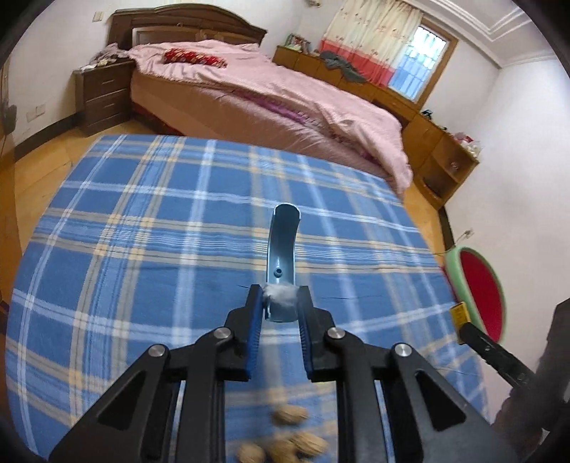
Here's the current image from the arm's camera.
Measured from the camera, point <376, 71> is 2295 millimetres away.
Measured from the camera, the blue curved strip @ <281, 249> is 137 millimetres away.
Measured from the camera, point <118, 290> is 133 millimetres away.
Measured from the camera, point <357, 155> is 775 millimetres away.
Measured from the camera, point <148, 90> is 988 millimetres away.
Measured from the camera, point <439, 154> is 2013 millimetres away.
